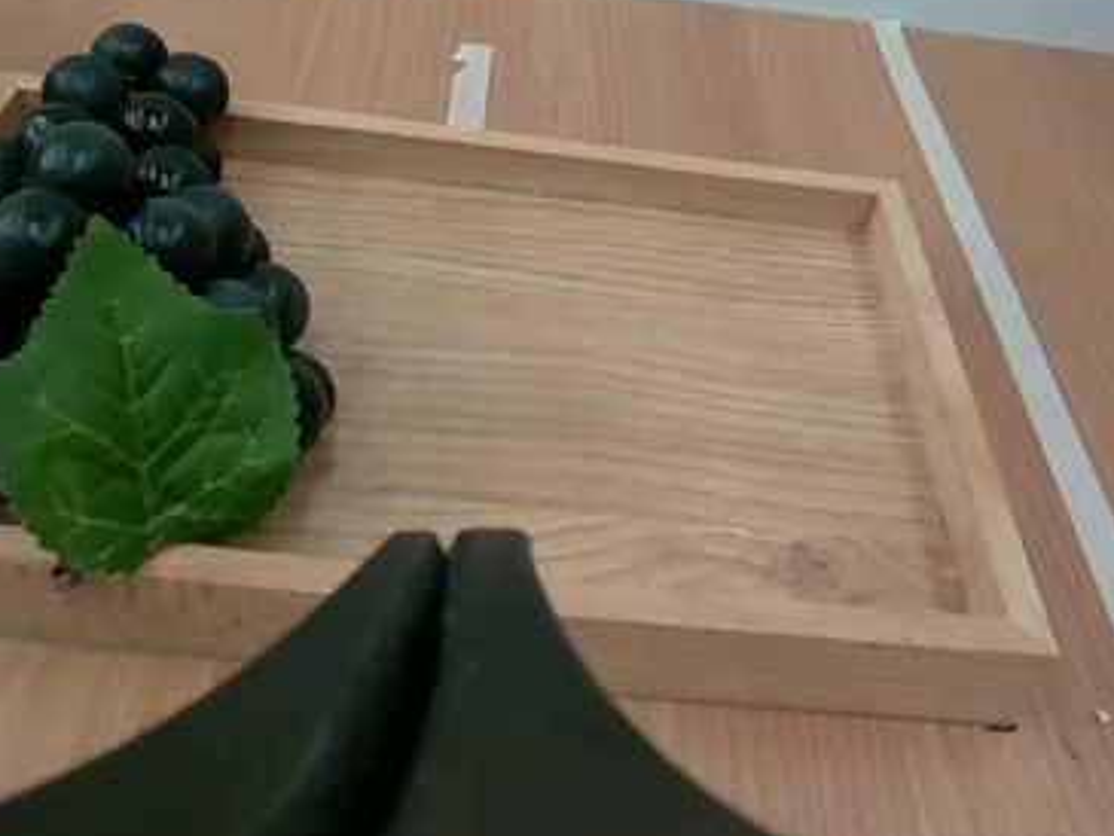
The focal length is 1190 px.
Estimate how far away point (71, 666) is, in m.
0.223
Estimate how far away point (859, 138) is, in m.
0.412
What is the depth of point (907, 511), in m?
0.271
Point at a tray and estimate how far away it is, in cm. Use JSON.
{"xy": [618, 355], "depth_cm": 29.7}
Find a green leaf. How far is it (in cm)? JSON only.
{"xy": [144, 404], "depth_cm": 21.2}
